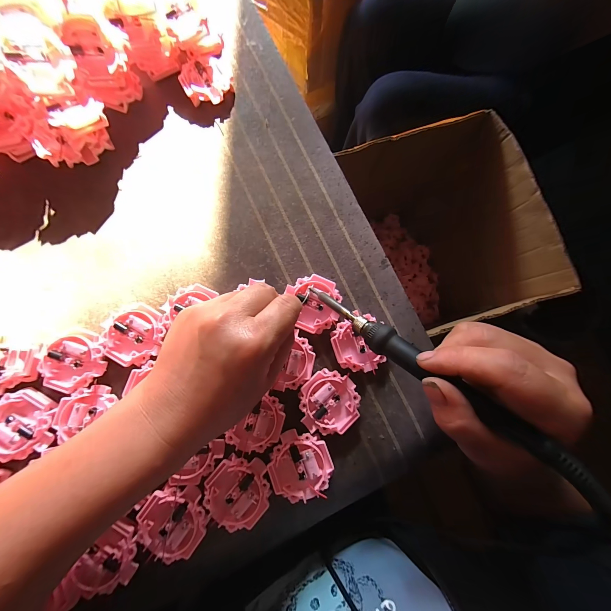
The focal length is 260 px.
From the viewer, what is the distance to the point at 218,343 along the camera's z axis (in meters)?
0.153

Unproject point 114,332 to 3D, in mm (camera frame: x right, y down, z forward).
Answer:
(-167, 24, 232)

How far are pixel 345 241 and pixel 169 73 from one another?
26.5 centimetres

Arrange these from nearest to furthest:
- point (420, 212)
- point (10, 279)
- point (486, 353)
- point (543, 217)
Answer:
1. point (486, 353)
2. point (10, 279)
3. point (543, 217)
4. point (420, 212)

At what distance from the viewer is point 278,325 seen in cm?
16.7

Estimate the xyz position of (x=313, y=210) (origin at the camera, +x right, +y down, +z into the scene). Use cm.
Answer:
(0.8, -10.0, 27.7)

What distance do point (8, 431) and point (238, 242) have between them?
0.245 meters

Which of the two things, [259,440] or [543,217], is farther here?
[543,217]

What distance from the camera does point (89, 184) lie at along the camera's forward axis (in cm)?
26.5

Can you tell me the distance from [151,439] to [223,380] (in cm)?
5.4

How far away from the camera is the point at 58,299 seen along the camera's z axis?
24.8 cm

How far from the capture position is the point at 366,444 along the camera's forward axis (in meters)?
0.241

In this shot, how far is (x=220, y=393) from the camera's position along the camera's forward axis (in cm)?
15.5

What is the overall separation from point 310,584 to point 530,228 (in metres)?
0.657

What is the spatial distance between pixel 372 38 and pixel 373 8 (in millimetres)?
44

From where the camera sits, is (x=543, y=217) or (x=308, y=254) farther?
(x=543, y=217)

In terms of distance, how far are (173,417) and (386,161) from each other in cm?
97.3

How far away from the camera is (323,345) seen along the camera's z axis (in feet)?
0.833

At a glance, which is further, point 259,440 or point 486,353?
point 259,440

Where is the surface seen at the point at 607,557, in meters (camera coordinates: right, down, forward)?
(0.234, 0.195, 0.205)

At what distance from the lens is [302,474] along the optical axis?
22.2 cm

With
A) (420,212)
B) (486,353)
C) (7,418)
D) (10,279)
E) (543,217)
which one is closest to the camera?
(486,353)

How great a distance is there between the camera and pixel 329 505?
24.1 cm
